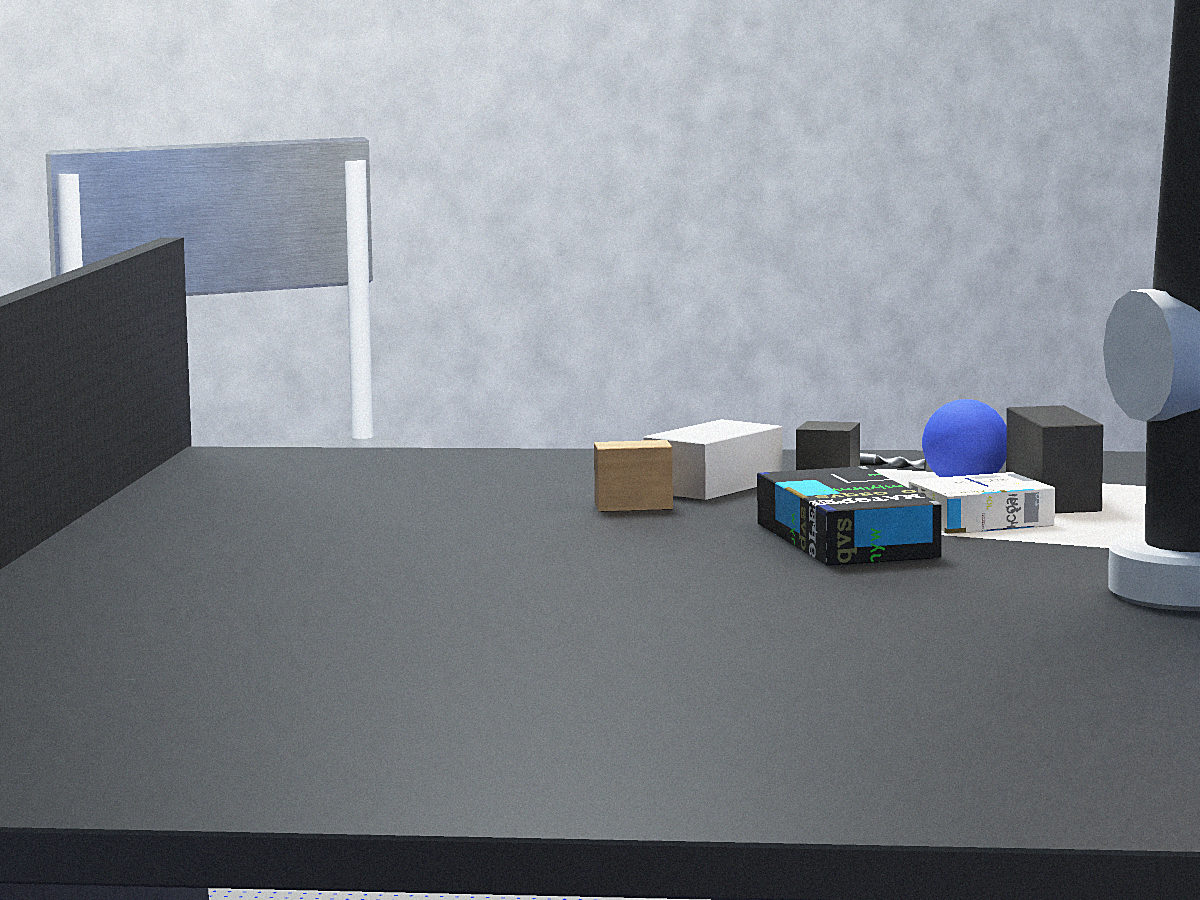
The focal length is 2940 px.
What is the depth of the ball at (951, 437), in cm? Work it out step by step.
Actual size ≈ 6.6 cm
Opposite edges: (922, 440), (1005, 434)
Size in the image = sqrt((1005 - 922)^2 + (440 - 434)^2) = 83 px
Distance from the camera = focal length * actual size / size in the image = 2940 * 6.6 / 83 = 233.8 cm
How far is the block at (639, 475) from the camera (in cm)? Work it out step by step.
Actual size ≈ 6.1 cm
Opposite edges: (594, 477), (672, 474)
Size in the image = sqrt((672 - 594)^2 + (477 - 474)^2) = 78 px
Distance from the camera = focal length * actual size / size in the image = 2940 * 6.1 / 78 = 229.9 cm
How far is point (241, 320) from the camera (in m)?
4.69
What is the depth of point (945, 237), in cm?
526.0
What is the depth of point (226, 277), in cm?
373.3
